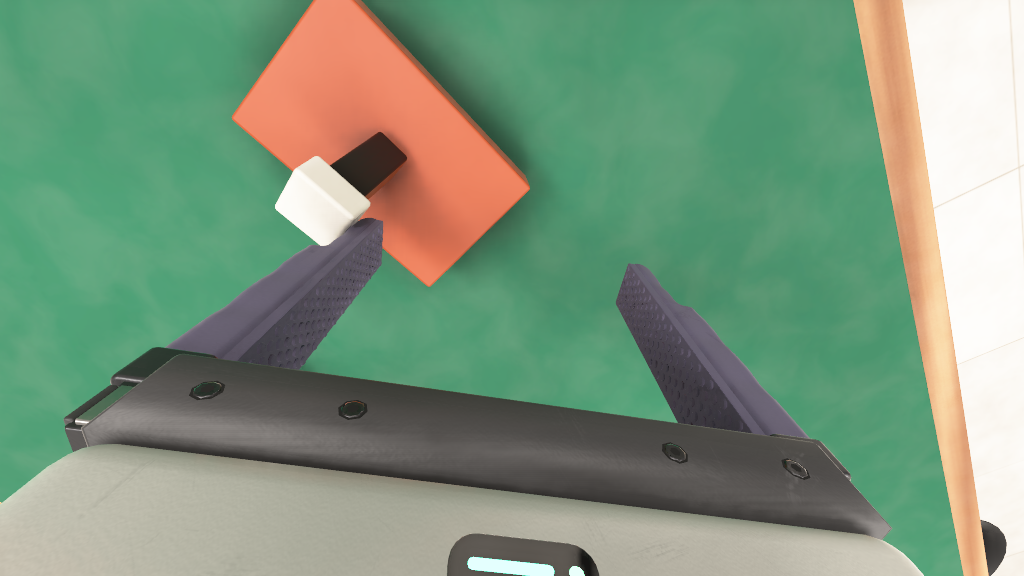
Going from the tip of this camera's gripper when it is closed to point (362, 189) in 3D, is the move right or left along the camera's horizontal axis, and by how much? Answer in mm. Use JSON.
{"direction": "left", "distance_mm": 66}

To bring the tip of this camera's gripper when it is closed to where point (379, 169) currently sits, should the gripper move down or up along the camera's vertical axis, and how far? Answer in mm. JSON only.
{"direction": "up", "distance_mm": 47}

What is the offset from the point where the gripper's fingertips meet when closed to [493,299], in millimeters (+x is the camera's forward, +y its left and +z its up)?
(102, 11, -21)

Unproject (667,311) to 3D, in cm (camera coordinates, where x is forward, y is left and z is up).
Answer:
(16.0, -6.2, -0.9)

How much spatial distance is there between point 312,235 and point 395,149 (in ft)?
0.215

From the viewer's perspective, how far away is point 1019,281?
1.199 meters

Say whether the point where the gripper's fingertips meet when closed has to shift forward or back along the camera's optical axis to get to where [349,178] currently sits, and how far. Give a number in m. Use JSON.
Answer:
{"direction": "back", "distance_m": 0.022}

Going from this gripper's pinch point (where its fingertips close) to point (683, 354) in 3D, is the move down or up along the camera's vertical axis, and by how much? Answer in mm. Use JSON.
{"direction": "down", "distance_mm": 36}

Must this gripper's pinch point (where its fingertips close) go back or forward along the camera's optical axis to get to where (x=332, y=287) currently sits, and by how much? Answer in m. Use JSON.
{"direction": "back", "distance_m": 0.064}

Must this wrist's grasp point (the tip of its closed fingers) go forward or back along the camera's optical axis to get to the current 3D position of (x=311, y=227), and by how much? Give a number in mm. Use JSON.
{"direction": "back", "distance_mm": 26}

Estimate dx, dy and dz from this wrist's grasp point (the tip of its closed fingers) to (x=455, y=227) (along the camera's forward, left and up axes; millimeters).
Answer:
(33, 30, 24)

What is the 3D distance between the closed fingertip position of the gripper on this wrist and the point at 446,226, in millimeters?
54

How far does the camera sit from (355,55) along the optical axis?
204 mm

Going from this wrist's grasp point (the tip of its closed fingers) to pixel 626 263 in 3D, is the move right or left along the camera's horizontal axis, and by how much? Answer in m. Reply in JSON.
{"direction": "right", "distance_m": 0.089}

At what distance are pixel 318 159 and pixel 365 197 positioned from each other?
0.078 ft

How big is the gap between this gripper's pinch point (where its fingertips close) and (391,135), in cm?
9.5

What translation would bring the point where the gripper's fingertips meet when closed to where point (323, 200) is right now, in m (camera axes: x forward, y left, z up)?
(-0.039, 0.076, 0.024)

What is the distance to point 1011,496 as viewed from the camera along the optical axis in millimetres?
1580

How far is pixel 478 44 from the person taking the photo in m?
0.242
